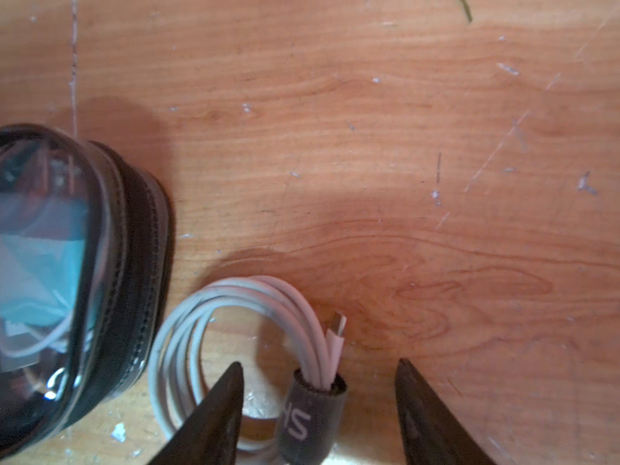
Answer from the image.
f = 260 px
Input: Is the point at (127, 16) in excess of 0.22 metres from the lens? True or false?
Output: false
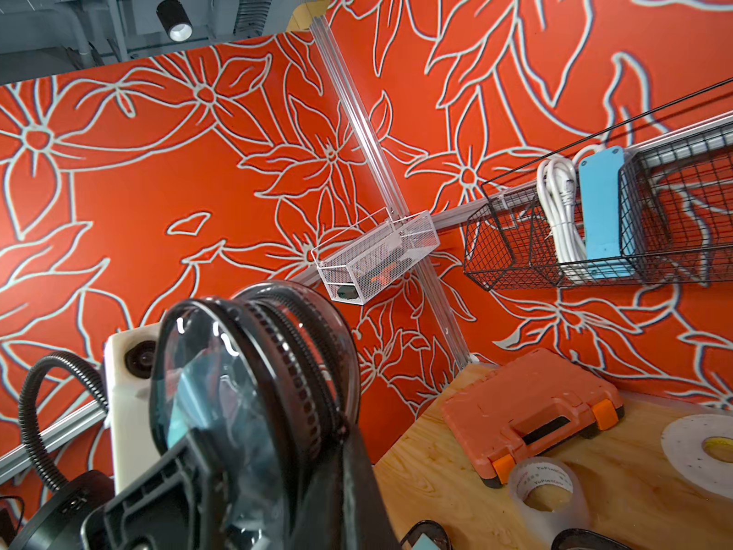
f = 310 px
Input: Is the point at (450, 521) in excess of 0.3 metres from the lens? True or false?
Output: true
